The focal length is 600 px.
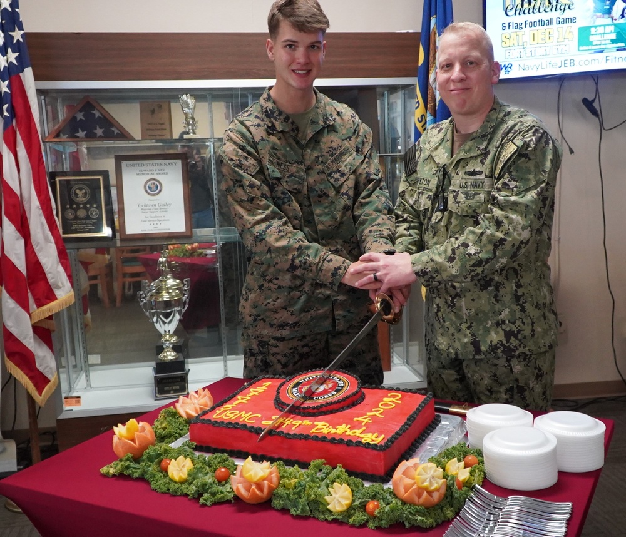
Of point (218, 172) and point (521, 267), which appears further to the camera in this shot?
point (218, 172)

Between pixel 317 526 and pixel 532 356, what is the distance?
0.94m

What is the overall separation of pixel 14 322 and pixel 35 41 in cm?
112

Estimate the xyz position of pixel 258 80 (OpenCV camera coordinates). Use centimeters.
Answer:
(-23, -80, 255)

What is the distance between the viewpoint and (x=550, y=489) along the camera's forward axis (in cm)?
106

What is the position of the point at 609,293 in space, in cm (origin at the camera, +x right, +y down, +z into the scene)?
(171, 15, 346)

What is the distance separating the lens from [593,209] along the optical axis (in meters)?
3.38

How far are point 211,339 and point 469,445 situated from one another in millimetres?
1855

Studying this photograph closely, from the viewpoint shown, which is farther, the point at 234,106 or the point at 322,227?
the point at 234,106

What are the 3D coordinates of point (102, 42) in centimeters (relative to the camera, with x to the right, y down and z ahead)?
(-85, -91, 241)

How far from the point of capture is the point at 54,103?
8.41 ft

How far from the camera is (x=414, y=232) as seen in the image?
1869 millimetres

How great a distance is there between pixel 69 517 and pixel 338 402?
0.56 metres

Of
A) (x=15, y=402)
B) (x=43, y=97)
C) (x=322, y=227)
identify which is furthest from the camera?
(x=15, y=402)

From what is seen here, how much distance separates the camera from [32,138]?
7.75ft

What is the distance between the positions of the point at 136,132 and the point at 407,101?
125 cm

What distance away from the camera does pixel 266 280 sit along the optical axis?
201 cm

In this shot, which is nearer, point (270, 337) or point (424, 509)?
point (424, 509)

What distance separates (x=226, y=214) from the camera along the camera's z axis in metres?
2.73

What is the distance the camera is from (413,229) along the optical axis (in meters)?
1.88

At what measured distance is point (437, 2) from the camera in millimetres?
2699

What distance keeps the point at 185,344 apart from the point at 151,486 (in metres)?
1.81

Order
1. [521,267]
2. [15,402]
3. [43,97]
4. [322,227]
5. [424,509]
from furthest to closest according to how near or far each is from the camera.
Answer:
[15,402] > [43,97] > [322,227] > [521,267] > [424,509]
